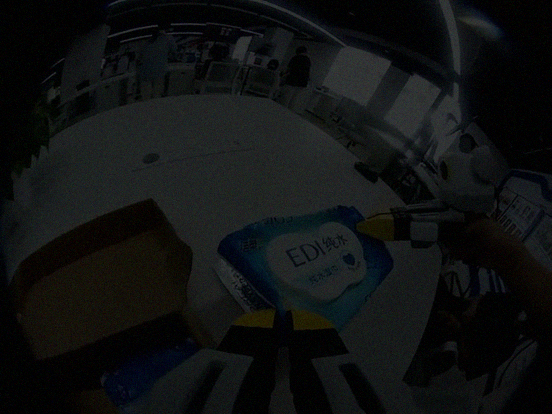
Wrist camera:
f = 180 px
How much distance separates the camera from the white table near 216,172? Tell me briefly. 31.7 cm, roughly.
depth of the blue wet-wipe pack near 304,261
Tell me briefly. Close to 14.3 cm.
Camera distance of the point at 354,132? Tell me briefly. Roughly 240.2 cm.
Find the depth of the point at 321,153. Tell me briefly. Roughly 53.8 cm.
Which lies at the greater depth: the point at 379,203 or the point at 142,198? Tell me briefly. My answer is the point at 379,203.
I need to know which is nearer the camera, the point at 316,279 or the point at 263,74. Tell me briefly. The point at 316,279, it seems.
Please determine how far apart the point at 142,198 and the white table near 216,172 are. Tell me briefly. 14.7 cm
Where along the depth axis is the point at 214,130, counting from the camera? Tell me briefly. 42.4 cm or so.
